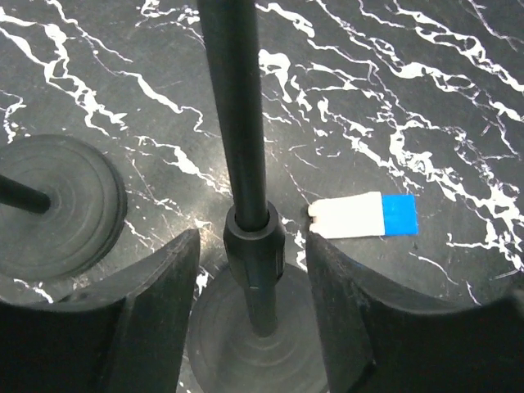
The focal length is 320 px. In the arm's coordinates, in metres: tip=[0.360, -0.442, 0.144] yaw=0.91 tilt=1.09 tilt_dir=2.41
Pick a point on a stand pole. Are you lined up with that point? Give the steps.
Stand pole: at (17, 196)
Going straight down, the gripper lands at: (251, 238)
Offset right in the image ≈ -0.142 m
Offset up in the image ≈ 0.029 m
Image right, in the arm's axes = (cos(yaw), sin(yaw)) = (cos(0.91), sin(0.91)) = (0.614, 0.790)
Image up, in the arm's axes = (-sin(yaw), cos(yaw)) = (-0.790, 0.614)
Move = offset right × image right + offset up × image up = -0.142 × (0.614, 0.790) + 0.029 × (-0.790, 0.614) = (-0.110, -0.094) m
Target = tip + move = (0.360, -0.442) + (-0.110, -0.094) = (0.250, -0.536) m
Distance to move = √((-0.110)² + (-0.094)²) = 0.145 m
Lined up (within 0.02 m)? 0.145 ≥ 0.02, so no
